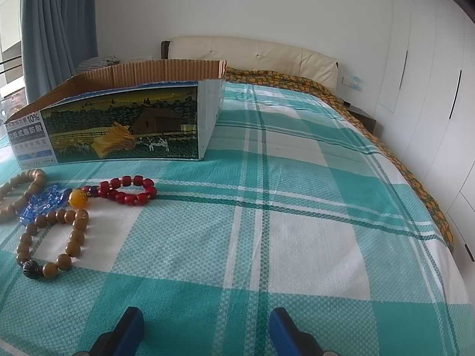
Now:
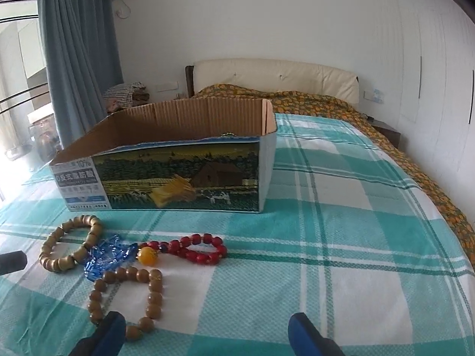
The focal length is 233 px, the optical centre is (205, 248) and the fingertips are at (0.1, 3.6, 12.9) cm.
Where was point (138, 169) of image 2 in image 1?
[81, 120]
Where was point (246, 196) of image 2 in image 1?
[185, 143]
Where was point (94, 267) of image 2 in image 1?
[29, 212]
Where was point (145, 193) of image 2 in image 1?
[87, 144]
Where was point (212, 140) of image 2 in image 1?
[150, 85]
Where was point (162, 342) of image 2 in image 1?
[77, 280]
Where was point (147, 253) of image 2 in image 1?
[77, 195]
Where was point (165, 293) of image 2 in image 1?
[88, 232]
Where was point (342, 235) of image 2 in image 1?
[288, 183]
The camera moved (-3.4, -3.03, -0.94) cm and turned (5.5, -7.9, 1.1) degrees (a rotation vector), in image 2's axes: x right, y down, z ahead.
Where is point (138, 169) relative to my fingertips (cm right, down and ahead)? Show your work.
In image 1: (81, 120)
Lens distortion: too large to triangulate
Depth by eye ≈ 23.2 cm
Right of the camera ≈ -7.1 cm
Down from the camera ≈ -8.5 cm
From the fingertips = (right, down, depth) − fingertips = (-7.1, -8.5, 23.2) − (0.1, 3.6, 12.9) = (-7.2, -12.1, 10.3) cm
Between the fingers? no
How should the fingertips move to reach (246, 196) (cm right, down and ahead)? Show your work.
In image 1: (185, 143)
Lens distortion: too large to triangulate
Depth by eye ≈ 23.3 cm
Right of the camera ≈ 4.3 cm
Down from the camera ≈ -5.4 cm
From the fingertips = (right, down, depth) − fingertips = (4.3, -5.4, 23.3) − (0.1, 3.6, 12.9) = (4.2, -9.0, 10.4) cm
Between the fingers? no
